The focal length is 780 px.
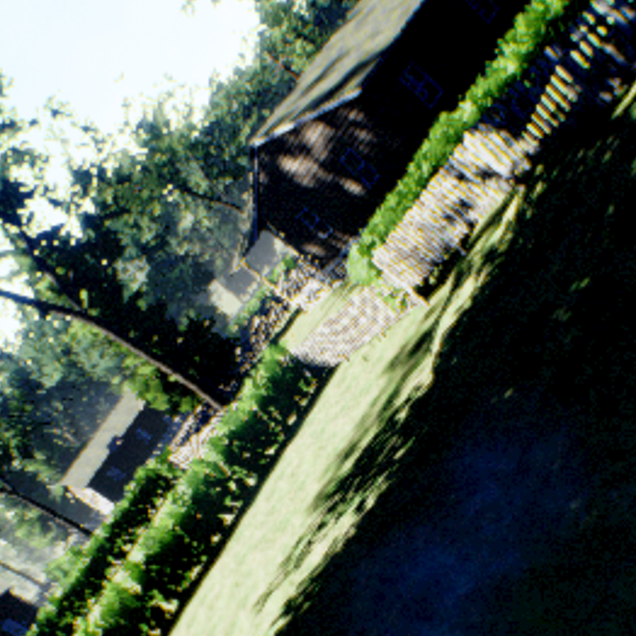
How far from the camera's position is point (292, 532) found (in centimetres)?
1632

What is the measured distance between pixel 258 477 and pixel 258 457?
2.00 feet

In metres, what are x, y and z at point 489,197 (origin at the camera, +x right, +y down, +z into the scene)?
(3.33, -2.18, 15.64)

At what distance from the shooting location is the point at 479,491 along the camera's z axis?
9776 millimetres

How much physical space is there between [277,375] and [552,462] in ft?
56.1

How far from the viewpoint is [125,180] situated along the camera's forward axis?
2907 inches

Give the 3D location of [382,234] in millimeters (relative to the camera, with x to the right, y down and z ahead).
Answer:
(1624, -1901, 19892)

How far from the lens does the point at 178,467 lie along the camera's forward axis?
45.2 m

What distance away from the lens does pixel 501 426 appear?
393 inches

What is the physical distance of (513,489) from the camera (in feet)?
29.6

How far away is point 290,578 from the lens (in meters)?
14.2

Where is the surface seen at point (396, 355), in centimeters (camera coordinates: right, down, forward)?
(193, 99, 1887)

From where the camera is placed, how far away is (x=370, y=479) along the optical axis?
14.1m

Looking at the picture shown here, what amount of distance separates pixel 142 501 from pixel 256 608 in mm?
33521

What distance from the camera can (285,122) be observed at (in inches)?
1268
